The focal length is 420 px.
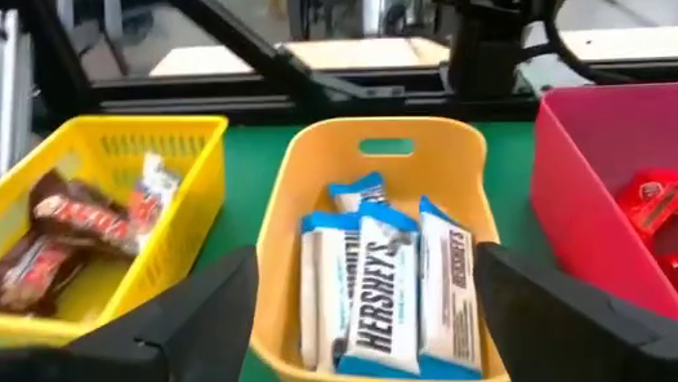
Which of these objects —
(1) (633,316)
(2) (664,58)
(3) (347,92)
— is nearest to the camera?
(1) (633,316)

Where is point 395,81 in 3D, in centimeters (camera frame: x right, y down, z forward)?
(5.0, -9.7, 37.9)

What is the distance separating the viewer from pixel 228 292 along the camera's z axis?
0.267 ft

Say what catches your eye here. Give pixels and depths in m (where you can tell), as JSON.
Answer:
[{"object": "orange basket", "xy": [379, 147]}, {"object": "red basket", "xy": [611, 160], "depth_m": 0.268}, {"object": "yellow basket", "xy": [107, 160], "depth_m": 0.279}]

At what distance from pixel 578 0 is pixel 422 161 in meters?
3.005

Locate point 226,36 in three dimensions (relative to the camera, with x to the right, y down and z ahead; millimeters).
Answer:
(-85, -116, 313)

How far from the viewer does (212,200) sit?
25.2 cm

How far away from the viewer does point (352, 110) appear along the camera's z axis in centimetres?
34.4

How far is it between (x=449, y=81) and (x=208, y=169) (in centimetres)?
21.5

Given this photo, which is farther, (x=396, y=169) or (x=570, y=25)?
(x=570, y=25)

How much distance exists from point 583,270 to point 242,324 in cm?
17.4

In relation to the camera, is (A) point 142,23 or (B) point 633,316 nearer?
(B) point 633,316

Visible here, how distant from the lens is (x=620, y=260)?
16.6 cm

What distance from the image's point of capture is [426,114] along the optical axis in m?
0.344

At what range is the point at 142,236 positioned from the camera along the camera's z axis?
208mm

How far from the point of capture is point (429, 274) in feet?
0.627

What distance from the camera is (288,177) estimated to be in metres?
0.213

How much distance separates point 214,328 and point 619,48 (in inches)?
19.27
